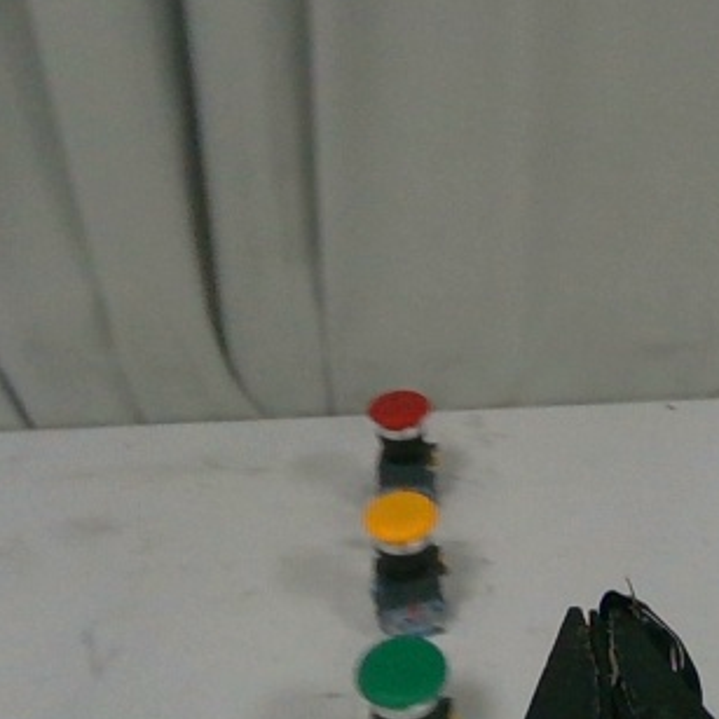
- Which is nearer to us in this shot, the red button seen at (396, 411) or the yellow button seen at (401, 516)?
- The yellow button
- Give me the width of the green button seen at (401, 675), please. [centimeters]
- 3.5 cm
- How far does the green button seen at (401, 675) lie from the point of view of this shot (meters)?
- 0.374 m
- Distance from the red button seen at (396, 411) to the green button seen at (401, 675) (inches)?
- 8.3 in
